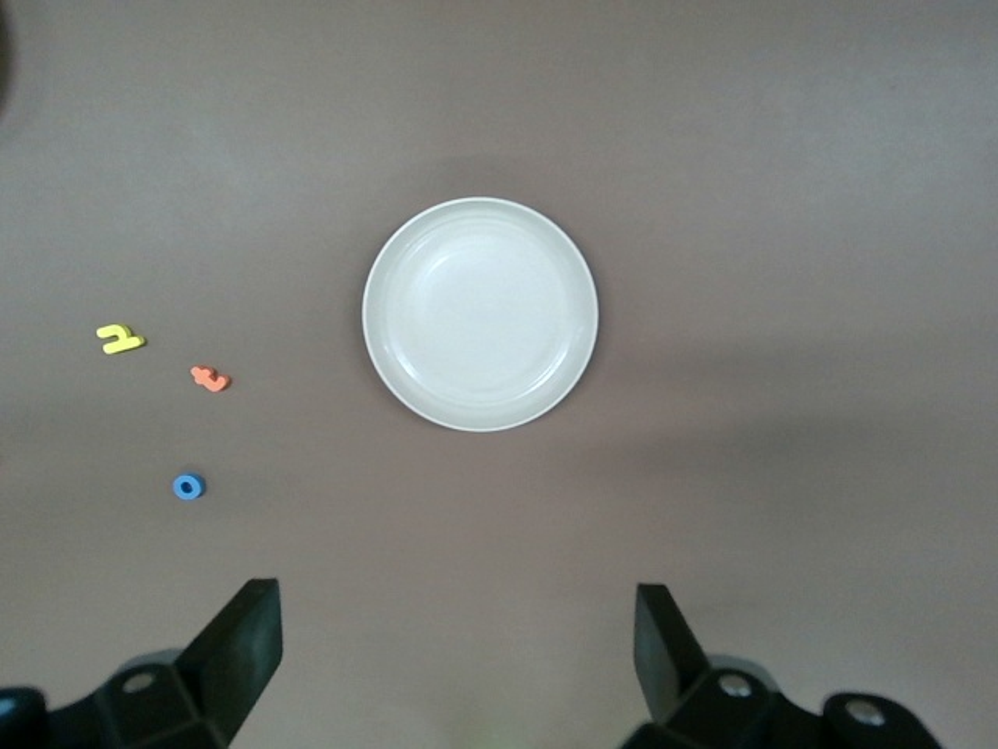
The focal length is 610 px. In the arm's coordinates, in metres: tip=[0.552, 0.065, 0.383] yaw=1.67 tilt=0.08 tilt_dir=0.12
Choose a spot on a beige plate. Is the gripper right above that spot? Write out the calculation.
Beige plate: pixel (479, 314)
Spot straight below the gripper: (485, 360)
Gap right in the picture ≈ -0.005 m
Gap up in the picture ≈ 0.042 m
Picture right, in the arm's axes = (cos(yaw), sin(yaw)) = (cos(1.67), sin(1.67)) = (-0.099, 0.995)
Picture up, in the arm's axes = (-sin(yaw), cos(yaw)) = (-0.995, -0.099)
Move = gap right × picture right + gap up × picture up = -0.005 × (-0.099, 0.995) + 0.042 × (-0.995, -0.099) = (-0.041, -0.009) m
Target = tip + move = (0.552, 0.065) + (-0.041, -0.009) = (0.511, 0.056) m
Length of the move = √((-0.041)² + (-0.009)²) = 0.042 m
Lined up (within 0.02 m)? 0.042 ≥ 0.02, so no
